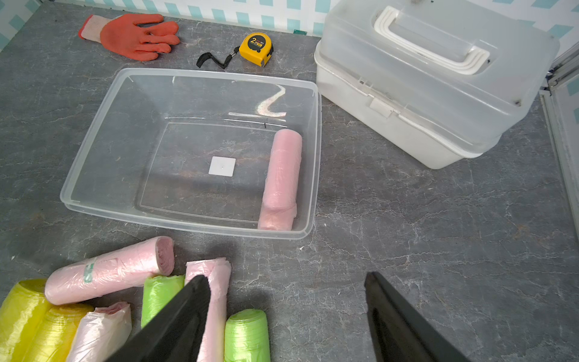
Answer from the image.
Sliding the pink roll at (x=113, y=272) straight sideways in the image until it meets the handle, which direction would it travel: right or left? right
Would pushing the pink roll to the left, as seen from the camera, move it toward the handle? no
